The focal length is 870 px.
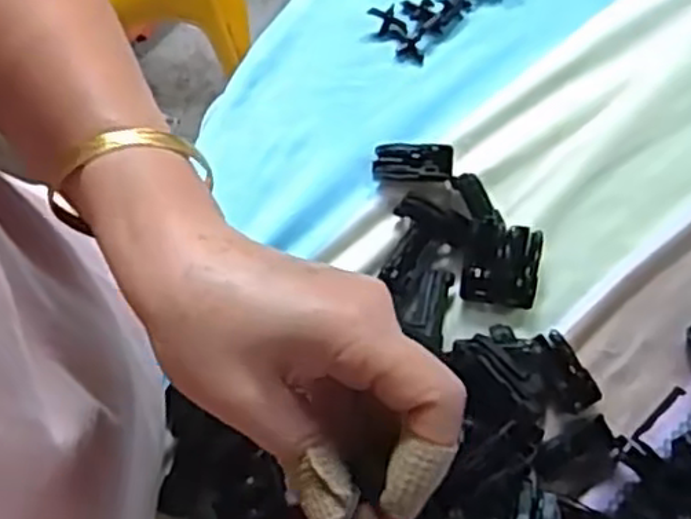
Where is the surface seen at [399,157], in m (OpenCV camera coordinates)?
(0.033, -0.062, 0.524)

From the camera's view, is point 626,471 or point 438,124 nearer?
point 626,471

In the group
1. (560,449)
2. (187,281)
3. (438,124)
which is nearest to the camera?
(187,281)

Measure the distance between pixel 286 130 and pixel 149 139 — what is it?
0.242 meters

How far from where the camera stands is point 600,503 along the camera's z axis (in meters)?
0.477

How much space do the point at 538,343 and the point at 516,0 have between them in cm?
22.7

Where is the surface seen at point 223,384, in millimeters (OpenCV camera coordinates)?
(-37, 38, 263)

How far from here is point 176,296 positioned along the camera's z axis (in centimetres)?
26.2

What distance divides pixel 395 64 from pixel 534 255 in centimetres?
15.4

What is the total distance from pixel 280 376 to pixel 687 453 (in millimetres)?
305

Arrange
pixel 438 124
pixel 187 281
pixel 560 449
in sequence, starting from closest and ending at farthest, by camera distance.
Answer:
1. pixel 187 281
2. pixel 560 449
3. pixel 438 124

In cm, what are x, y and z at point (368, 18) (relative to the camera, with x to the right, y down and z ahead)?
(1.5, -15.5, 55.7)

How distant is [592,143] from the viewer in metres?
0.536

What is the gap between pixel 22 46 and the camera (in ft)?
1.004

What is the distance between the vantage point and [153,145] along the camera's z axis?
0.302 meters

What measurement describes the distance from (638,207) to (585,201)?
0.106 feet

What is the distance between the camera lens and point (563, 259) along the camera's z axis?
0.514 meters

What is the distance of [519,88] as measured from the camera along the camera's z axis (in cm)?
54.5

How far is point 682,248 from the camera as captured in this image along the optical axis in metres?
0.522

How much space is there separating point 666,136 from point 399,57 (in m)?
0.175

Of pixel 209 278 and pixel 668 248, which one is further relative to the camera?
pixel 668 248

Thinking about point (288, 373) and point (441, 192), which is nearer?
point (288, 373)

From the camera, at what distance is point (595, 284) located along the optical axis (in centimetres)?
50.9
